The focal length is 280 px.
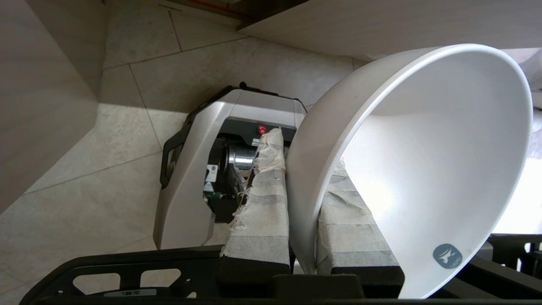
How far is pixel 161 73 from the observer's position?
97.4 cm

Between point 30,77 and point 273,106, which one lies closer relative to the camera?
point 30,77

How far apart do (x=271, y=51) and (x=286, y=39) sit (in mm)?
154

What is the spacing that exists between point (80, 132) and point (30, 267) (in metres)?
0.620

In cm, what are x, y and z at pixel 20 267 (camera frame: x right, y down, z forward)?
(-89.5, 39.8, 97.2)

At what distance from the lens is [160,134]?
3.371 ft

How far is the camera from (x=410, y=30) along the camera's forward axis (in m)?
0.545

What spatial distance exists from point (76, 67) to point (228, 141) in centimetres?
45.5

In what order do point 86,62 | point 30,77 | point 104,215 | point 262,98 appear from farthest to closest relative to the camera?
1. point 104,215
2. point 262,98
3. point 86,62
4. point 30,77

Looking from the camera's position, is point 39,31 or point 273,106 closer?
point 39,31

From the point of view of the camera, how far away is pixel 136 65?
3.087 feet

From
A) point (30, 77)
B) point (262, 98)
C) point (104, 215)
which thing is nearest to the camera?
point (30, 77)

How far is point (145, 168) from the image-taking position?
103.5 cm

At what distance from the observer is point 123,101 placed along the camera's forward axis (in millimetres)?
957

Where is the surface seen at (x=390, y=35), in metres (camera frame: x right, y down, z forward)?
(0.268, -0.274, 0.615)

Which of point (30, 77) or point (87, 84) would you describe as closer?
point (30, 77)

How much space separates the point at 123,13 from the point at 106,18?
0.080 m

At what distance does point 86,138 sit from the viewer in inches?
37.20

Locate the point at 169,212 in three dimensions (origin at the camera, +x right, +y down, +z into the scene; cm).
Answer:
(-32.0, 17.4, 85.8)

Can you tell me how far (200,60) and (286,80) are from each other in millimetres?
351

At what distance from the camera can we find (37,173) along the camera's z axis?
534mm

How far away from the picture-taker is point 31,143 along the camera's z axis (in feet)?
1.555

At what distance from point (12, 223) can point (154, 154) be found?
1.680 ft
